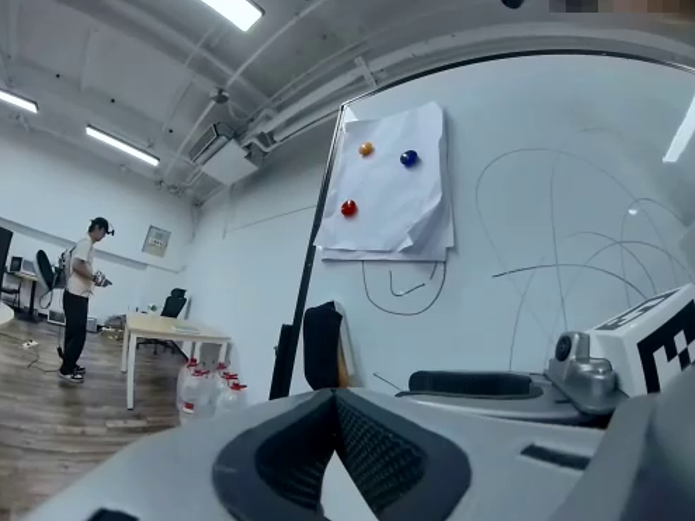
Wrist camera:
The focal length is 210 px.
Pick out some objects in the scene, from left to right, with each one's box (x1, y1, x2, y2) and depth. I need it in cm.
- wooden desk: [121, 313, 230, 410], 153.8 cm
- black office chair: [138, 288, 187, 360], 298.3 cm
- clear plastic bottle: [218, 382, 247, 413], 145.0 cm
- white paper sheet: [315, 103, 445, 260], 30.3 cm
- white paper sheet: [319, 133, 454, 263], 26.0 cm

